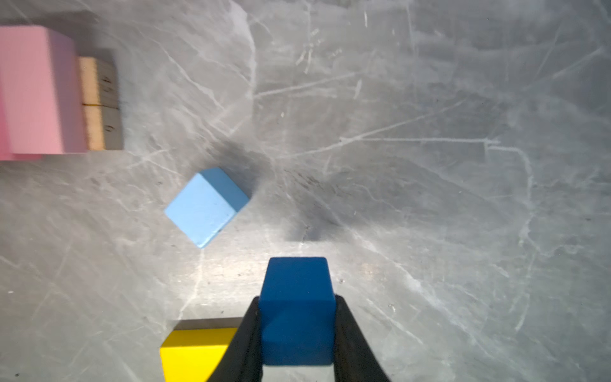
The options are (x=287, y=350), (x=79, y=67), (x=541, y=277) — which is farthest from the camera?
(x=541, y=277)

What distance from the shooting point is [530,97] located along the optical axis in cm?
13.0

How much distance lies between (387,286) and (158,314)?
0.559ft

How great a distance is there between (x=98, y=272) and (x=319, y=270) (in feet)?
0.56

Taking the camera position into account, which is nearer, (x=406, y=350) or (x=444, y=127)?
(x=444, y=127)

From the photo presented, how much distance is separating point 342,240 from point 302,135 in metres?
0.07

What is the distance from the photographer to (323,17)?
0.13 m

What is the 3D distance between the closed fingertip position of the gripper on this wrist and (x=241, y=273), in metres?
0.07

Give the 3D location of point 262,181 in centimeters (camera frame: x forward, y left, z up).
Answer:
(14.4, 2.4, 0.2)

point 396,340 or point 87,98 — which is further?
point 396,340

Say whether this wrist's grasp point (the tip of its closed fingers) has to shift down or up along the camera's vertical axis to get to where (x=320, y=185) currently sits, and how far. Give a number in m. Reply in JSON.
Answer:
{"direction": "up", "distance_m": 0.050}

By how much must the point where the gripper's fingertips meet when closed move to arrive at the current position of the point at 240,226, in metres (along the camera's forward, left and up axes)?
(0.055, 0.039, 0.024)

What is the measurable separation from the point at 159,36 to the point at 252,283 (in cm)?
16.4

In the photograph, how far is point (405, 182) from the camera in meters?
0.14

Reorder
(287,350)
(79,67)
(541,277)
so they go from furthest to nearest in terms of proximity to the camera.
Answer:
(541,277), (79,67), (287,350)

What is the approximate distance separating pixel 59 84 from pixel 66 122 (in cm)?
1.8

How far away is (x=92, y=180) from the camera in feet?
0.49

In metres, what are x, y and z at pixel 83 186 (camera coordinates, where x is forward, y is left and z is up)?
(0.149, 0.150, -0.001)

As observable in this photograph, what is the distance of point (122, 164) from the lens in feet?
0.48

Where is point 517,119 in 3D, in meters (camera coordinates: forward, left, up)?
(0.132, -0.136, 0.038)

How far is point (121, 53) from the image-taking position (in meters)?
0.14

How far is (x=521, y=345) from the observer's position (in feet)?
0.50

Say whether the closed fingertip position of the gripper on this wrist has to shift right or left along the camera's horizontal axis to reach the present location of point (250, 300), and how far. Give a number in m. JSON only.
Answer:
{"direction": "left", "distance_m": 0.034}

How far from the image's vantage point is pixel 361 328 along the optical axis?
0.16m

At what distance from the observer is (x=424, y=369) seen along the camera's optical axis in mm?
159

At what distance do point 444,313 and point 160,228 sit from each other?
209mm

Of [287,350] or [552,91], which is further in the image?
[552,91]
